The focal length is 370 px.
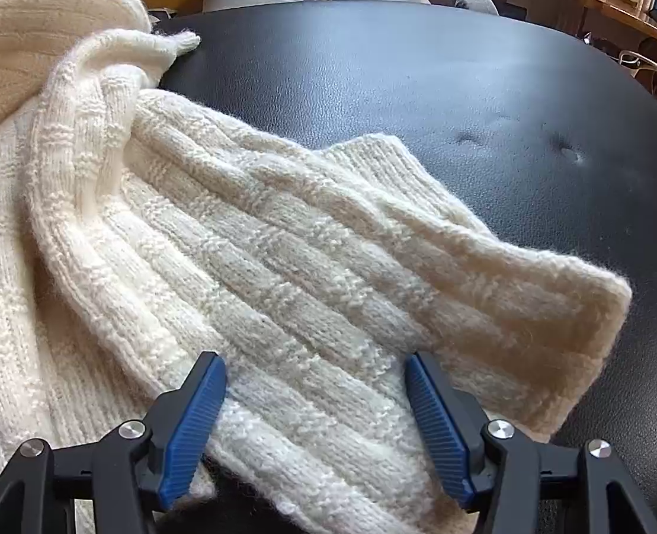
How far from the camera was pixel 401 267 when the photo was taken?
126 mm

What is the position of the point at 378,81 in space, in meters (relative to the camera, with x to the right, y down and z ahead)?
(0.038, -0.136, 0.242)

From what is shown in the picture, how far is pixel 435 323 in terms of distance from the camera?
118 mm

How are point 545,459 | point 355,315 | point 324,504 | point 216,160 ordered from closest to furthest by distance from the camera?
1. point 545,459
2. point 324,504
3. point 355,315
4. point 216,160

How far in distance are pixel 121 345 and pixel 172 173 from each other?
0.10 m

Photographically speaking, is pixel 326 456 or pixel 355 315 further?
pixel 355 315

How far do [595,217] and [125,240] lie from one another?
0.25 meters

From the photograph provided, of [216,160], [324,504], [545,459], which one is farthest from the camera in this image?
[216,160]

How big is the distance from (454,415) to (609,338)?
0.06m

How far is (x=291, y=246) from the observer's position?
0.455 feet

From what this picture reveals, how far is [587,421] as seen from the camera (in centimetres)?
11.4

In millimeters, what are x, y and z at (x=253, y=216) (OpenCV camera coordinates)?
(-31, -21, 149)

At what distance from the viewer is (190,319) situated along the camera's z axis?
0.13 meters

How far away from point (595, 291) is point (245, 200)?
0.452ft

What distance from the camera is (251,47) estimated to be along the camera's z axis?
285mm

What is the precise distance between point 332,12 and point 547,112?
0.26m

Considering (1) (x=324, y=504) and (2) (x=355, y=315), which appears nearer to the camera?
(1) (x=324, y=504)

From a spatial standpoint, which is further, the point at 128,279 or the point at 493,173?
the point at 493,173

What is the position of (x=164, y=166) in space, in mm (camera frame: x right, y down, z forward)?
(-85, -52, 170)

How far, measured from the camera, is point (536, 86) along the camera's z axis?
251 millimetres

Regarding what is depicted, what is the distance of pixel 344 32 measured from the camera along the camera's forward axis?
0.979ft

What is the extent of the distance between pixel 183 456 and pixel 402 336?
78 mm

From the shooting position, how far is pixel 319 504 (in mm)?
91
